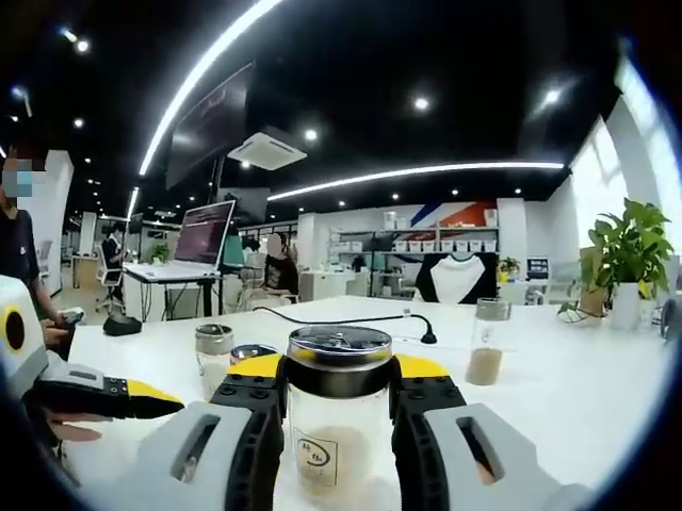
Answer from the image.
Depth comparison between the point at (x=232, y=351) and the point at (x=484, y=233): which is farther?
The point at (x=484, y=233).
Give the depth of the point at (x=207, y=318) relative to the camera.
0.534 metres.
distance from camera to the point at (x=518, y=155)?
2.841 metres.
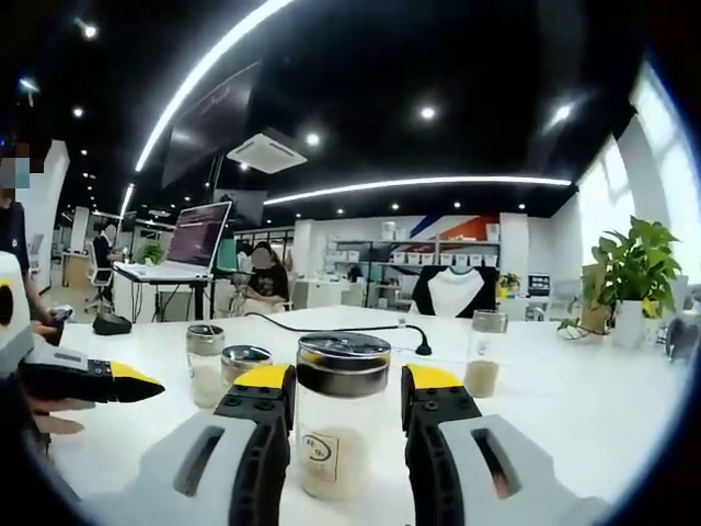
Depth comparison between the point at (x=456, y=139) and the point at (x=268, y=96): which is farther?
The point at (x=456, y=139).
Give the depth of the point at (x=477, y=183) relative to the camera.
4.023 metres.
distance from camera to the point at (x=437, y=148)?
3.106 metres.
